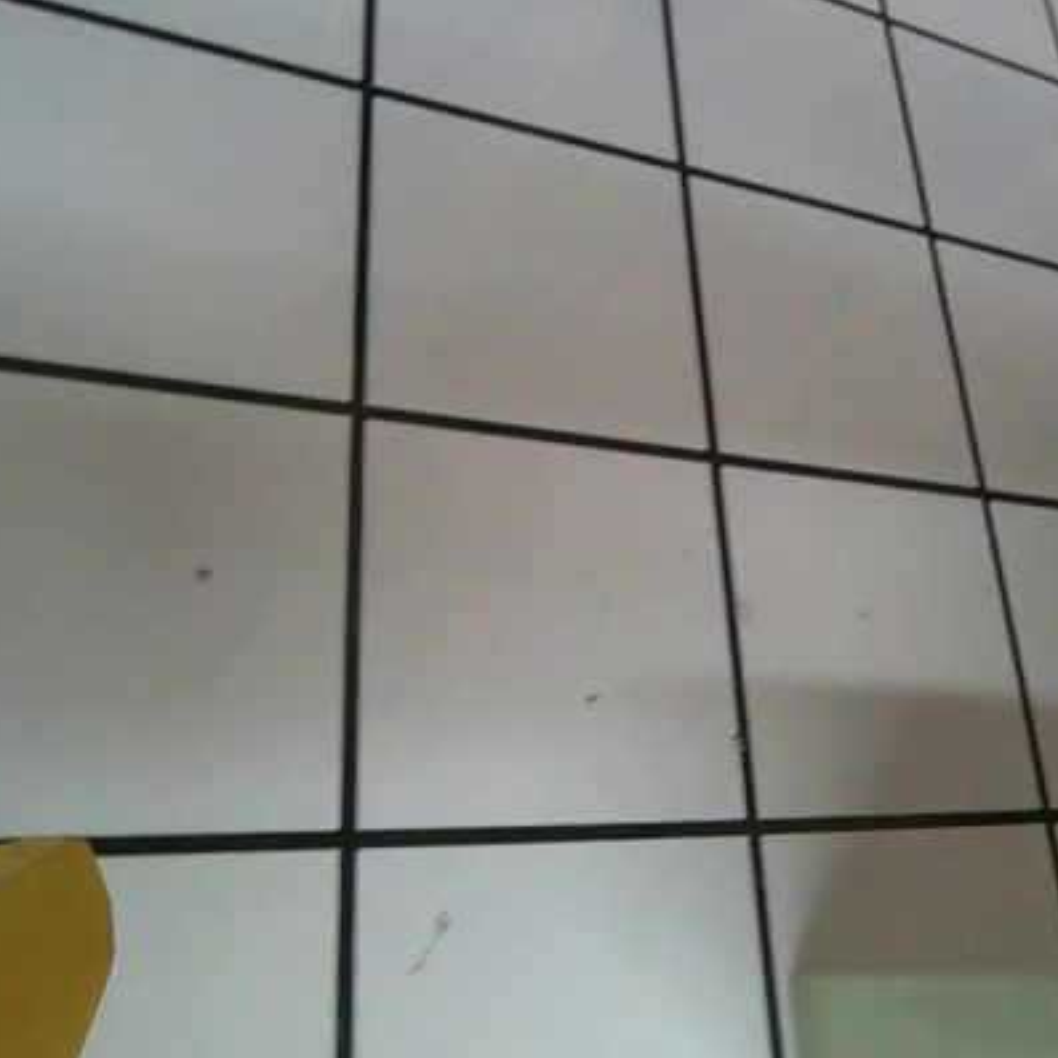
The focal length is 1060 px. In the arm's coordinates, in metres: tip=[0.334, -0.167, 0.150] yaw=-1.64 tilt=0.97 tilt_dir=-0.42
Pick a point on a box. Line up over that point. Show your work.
Box: pixel (966, 1056)
Spot straight below the gripper: (312, 947)
Gap right in the image ≈ 0.123 m
Gap up in the image ≈ -0.020 m
Image right, in the arm's axes = (cos(yaw), sin(yaw)) = (cos(-1.64), sin(-1.64)) = (-0.069, -0.998)
Image up, in the arm's axes = (-sin(yaw), cos(yaw)) = (0.998, -0.069)
Move = gap right × image right + gap up × image up = 0.123 × (-0.069, -0.998) + (-0.020) × (0.998, -0.069) = (-0.028, -0.121) m
New position = tip + move = (0.334, -0.167) + (-0.028, -0.121) = (0.306, -0.288) m
Distance to move = √((-0.028)² + (-0.121)²) = 0.124 m
Lined up already (within 0.02 m)? 0.124 ≥ 0.02, so no
